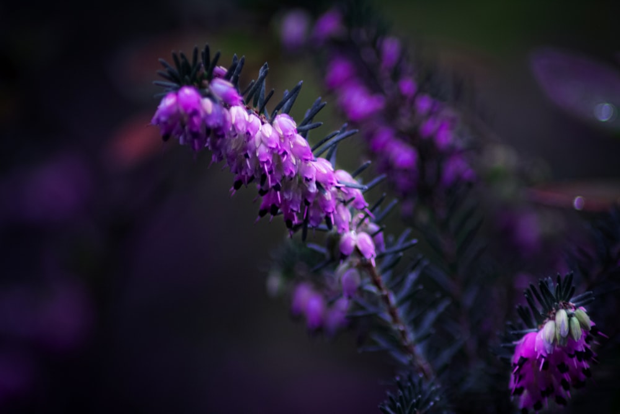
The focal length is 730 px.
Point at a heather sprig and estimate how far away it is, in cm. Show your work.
Pixel: (301, 200)
Endpoints: (182, 56), (433, 377)
Size in pixels = √((433 − 182)² + (377 − 56)²) = 407 px
Physical size ≈ 6.6 cm
Distance = focal length × physical size ÷ size in pixels = 730 × 6.6 ÷ 407 = 11.8 cm
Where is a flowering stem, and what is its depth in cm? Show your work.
Pixel: (400, 324)
Endpoints: (366, 262), (428, 378)
Size in pixels = √((428 − 366)² + (378 − 262)²) = 132 px
Physical size ≈ 2.5 cm
Distance = focal length × physical size ÷ size in pixels = 730 × 2.5 ÷ 132 = 13.8 cm
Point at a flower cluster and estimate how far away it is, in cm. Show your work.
Pixel: (268, 161)
Endpoints: (173, 90), (380, 238)
Size in pixels = √((380 − 173)² + (238 − 90)²) = 254 px
Physical size ≈ 4.0 cm
Distance = focal length × physical size ÷ size in pixels = 730 × 4.0 ÷ 254 = 11.5 cm
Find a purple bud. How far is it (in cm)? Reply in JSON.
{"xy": [167, 115], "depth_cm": 10.7}
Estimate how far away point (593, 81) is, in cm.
18.0
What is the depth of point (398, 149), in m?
0.156
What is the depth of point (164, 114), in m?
0.107
